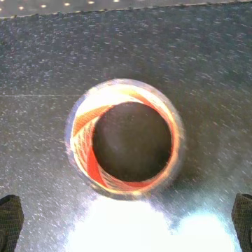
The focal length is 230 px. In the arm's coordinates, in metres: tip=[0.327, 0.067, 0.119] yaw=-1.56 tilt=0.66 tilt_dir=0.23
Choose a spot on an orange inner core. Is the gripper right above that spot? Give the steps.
Orange inner core: at (85, 143)
Going straight down, the gripper lands at: (144, 183)
Error right in the image ≈ -0.054 m
Error up in the image ≈ 0.031 m
Image right, in the arm's axes = (cos(yaw), sin(yaw)) = (cos(-1.56), sin(-1.56)) = (0.011, -1.000)
Image up, in the arm's axes = (-sin(yaw), cos(yaw)) = (1.000, 0.011)
Move = error right × image right + error up × image up = -0.054 × (0.011, -1.000) + 0.031 × (1.000, 0.011) = (0.030, 0.054) m
Goal = tip + move = (0.327, 0.067) + (0.030, 0.054) = (0.357, 0.121) m
Length of the move = √(0.030² + 0.054²) = 0.062 m
Lined up (within 0.02 m)? 0.062 ≥ 0.02, so no
